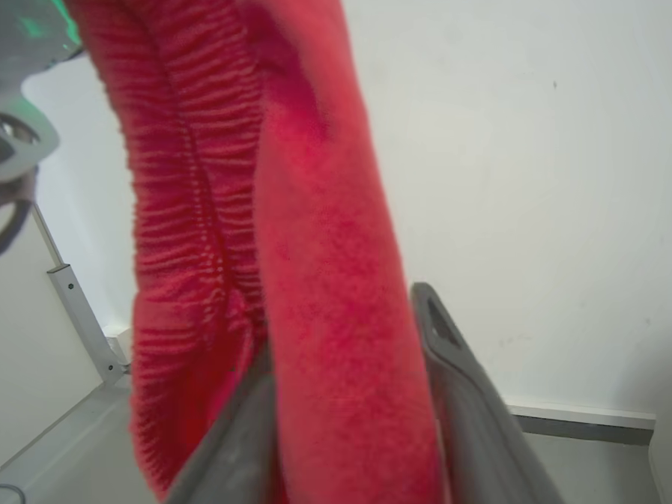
What is the direct line distance between pixel (424, 275) and pixel (447, 216) in cm? Leave out the unit.
Answer:
10.9
Estimate the distance between the camera and pixel (71, 242). [cm] Leave out the unit.
Answer:
87.2
Could you estimate how far pixel (619, 355) is from the camera in cm? Leave out the unit.
Answer:
51.4
How far would I have to move to get from pixel (619, 355) to pixel (555, 282) in a straight line in cm? Leave out the unit.
Answer:
15.8
Give me the depth of pixel (601, 70). [cm] Leave out the unit.
Answer:
39.9
